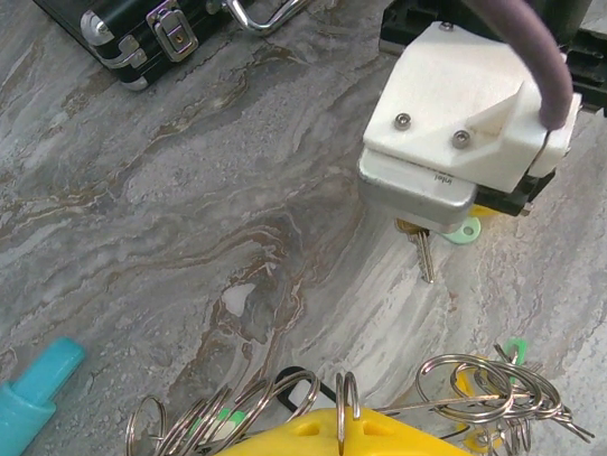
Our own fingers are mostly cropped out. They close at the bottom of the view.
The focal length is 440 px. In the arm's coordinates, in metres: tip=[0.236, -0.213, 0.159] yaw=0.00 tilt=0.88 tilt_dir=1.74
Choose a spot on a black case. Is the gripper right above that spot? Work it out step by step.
Black case: pixel (139, 38)
Going straight down, the gripper lands at: (393, 451)
Gap right in the image ≈ -0.163 m
Gap up in the image ≈ 0.271 m
Image right, in the arm's axes = (cos(yaw), sin(yaw)) = (cos(0.00), sin(0.00)) = (1.000, 0.000)
Image up, in the arm's axes = (-sin(yaw), cos(yaw)) = (0.000, 1.000)
Move = gap right · image right + gap up · image up = -0.163 · (1.000, 0.000) + 0.271 · (0.000, 1.000) = (-0.163, 0.271) m
Target = tip + move = (0.236, -0.213) + (-0.163, 0.271) = (0.073, 0.058) m
Length of the move = √((-0.163)² + 0.271²) = 0.316 m
Lined up (within 0.02 m)? 0.316 ≥ 0.02, so no
